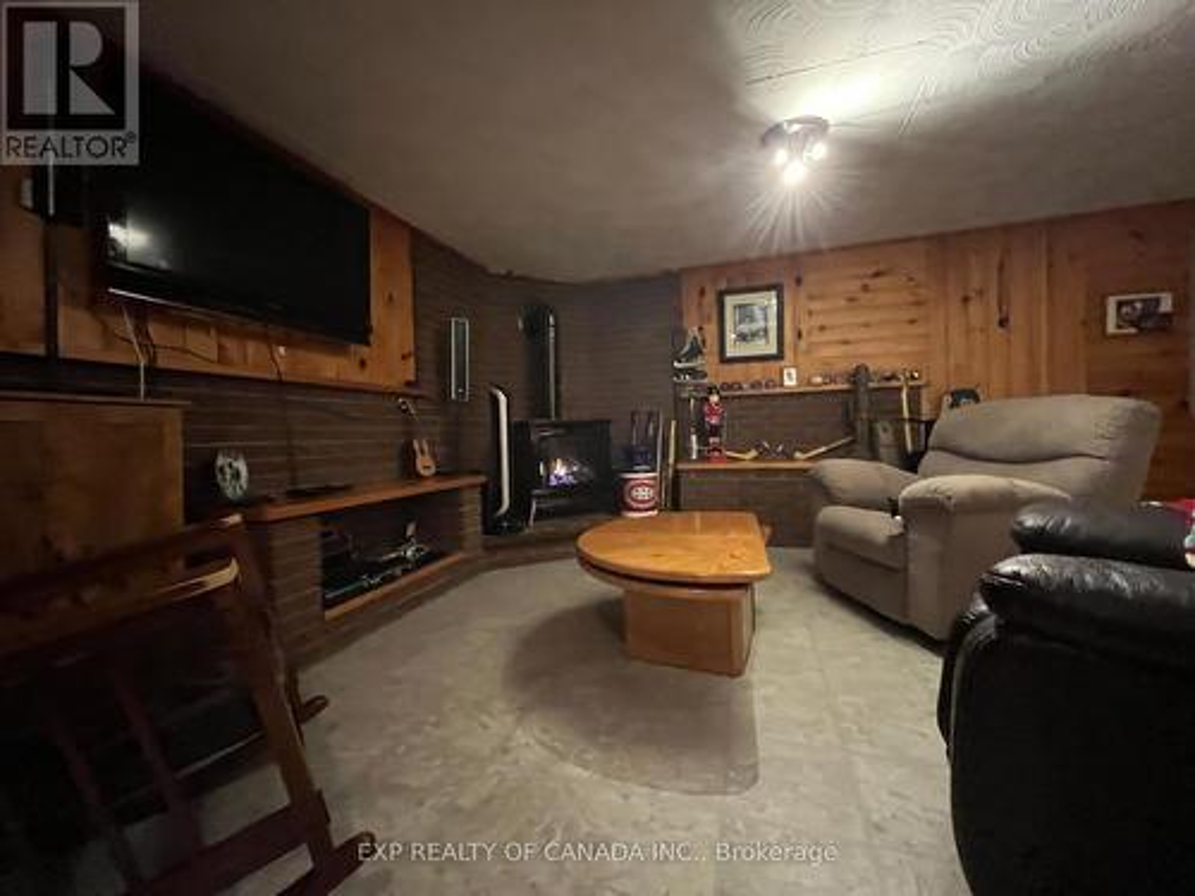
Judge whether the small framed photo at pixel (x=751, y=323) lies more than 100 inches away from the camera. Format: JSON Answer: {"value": true}
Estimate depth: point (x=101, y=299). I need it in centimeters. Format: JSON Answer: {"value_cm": 174.0}
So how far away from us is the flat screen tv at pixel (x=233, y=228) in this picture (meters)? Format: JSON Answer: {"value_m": 1.976}
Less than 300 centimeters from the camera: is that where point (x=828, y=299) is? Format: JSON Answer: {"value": false}
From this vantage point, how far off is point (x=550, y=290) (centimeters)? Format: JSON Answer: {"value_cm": 394.4}
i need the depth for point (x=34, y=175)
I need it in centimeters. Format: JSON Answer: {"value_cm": 160.4}
